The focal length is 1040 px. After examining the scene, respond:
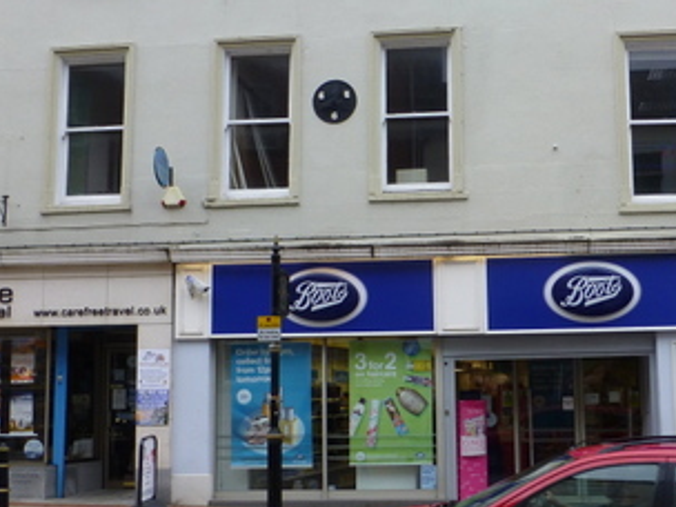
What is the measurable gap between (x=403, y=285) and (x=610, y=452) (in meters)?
7.32

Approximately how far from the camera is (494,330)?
1362 centimetres

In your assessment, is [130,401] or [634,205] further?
[130,401]

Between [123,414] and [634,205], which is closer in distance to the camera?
[634,205]

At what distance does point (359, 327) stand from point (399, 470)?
201cm

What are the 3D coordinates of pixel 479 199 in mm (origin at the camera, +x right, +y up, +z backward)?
(1911, 734, -13985)

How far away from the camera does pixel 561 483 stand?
658cm

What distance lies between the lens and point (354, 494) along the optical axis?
1401 cm

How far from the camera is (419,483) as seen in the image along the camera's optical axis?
14.0 meters

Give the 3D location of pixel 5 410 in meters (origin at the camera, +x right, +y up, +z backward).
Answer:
(-4.76, -2.26, -15.46)

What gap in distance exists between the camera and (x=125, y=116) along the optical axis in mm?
15056

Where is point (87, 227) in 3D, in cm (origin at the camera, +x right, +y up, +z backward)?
(-347, 36, -1490)

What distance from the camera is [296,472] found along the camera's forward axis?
46.6ft

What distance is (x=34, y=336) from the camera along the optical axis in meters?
15.5

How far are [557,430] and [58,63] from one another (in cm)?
881

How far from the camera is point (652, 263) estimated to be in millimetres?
13402

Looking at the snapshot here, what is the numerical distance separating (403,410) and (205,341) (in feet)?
9.32

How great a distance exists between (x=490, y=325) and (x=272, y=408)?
342 cm

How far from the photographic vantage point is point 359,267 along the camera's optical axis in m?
14.0

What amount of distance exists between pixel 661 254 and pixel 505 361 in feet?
8.31
